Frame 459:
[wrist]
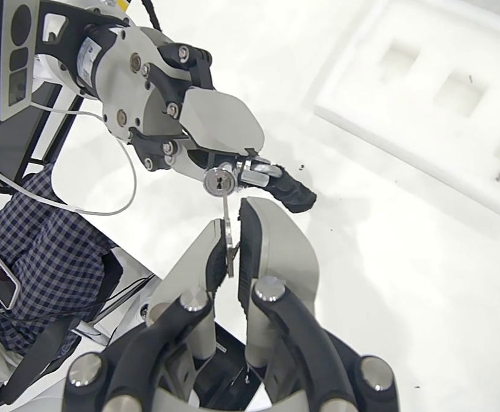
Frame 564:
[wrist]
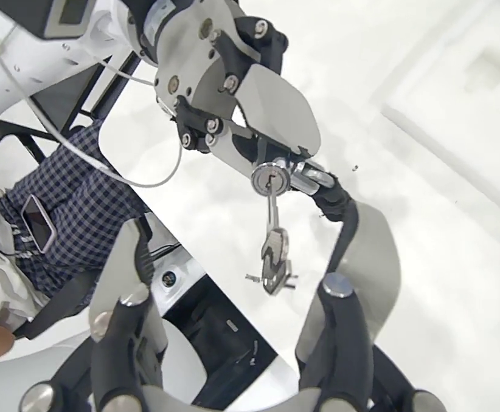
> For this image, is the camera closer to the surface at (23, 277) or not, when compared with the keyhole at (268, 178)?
no
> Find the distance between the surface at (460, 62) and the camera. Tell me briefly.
364 mm.
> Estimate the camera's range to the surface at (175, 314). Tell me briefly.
865 mm from the camera.
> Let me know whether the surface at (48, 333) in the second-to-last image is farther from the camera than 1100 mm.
no
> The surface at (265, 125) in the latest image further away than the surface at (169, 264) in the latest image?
no
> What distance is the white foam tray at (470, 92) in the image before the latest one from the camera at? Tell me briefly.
That's 376 mm.
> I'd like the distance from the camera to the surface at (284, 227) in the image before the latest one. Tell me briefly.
Roughly 102 mm from the viewpoint.
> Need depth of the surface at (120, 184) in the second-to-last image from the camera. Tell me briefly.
Maybe 556 mm.
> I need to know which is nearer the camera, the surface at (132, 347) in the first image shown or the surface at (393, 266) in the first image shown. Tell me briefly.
That's the surface at (132, 347) in the first image shown.
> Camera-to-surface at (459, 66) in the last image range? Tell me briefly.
Estimated at 364 mm.
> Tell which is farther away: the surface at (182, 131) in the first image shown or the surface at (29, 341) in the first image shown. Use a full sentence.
The surface at (29, 341) in the first image shown is the more distant one.
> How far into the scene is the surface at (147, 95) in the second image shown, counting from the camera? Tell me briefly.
Roughly 583 mm.
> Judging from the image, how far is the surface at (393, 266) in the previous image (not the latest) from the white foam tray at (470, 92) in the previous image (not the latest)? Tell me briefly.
That's roughly 253 mm.
